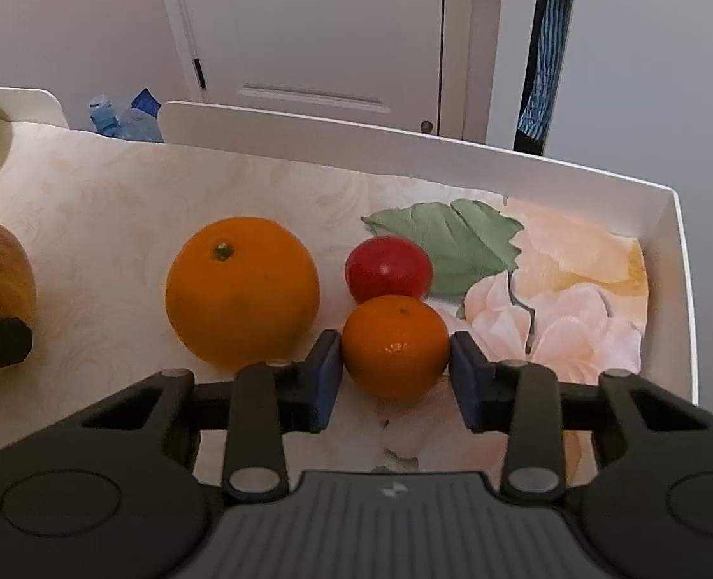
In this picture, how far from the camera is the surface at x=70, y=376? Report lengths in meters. 0.183
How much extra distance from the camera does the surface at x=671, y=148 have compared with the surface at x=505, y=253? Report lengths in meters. 0.031
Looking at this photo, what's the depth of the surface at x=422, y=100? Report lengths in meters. 1.169
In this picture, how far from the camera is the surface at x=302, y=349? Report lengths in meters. 0.185
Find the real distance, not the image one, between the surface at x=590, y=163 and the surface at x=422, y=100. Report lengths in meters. 1.000
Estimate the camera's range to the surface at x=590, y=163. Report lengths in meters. 0.261
